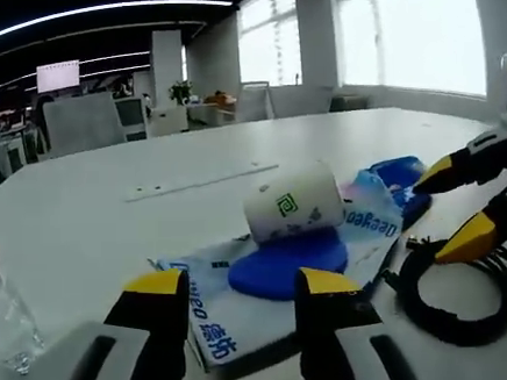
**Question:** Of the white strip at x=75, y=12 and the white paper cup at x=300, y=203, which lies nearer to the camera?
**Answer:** the white paper cup

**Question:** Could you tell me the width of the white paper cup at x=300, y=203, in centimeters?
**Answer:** 5.5 cm

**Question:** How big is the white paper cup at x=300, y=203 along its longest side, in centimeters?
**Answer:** 8.3 cm

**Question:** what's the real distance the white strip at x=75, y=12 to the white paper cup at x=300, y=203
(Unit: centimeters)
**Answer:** 454.4 cm

